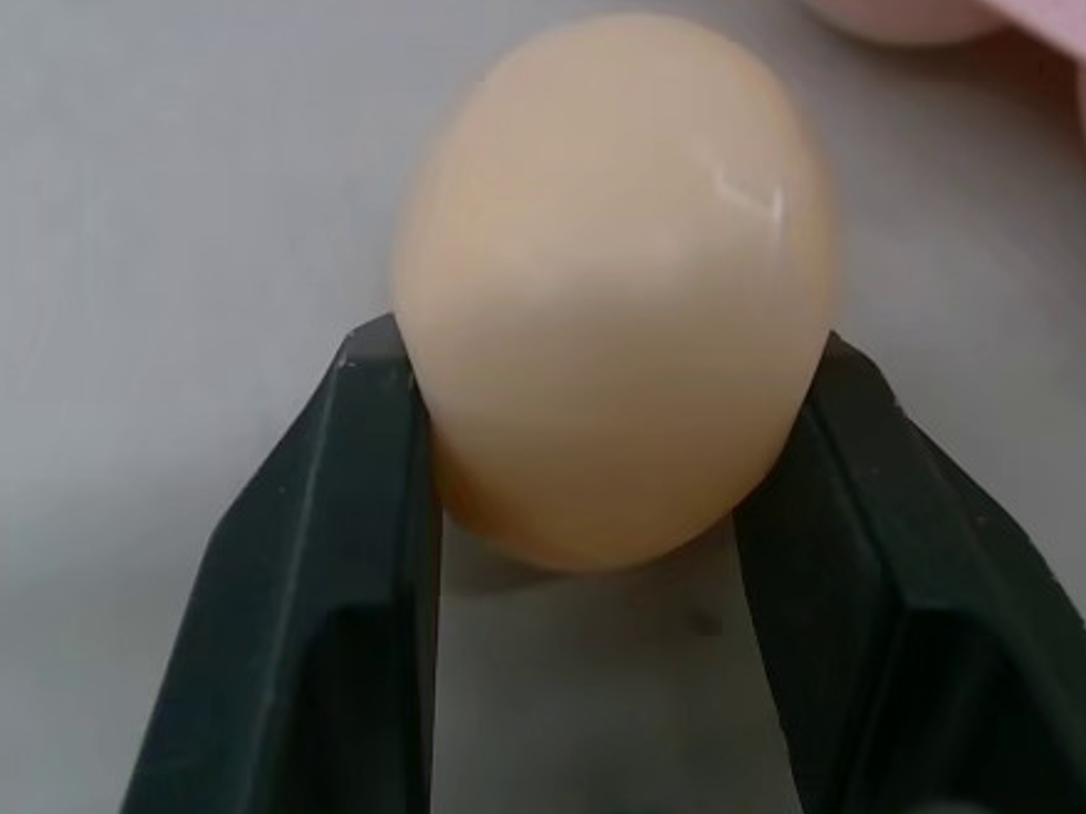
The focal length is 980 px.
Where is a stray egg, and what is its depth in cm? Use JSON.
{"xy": [614, 273], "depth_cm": 6.8}
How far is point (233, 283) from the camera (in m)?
0.11
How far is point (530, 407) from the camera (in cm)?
7.1
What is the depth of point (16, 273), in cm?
11.5
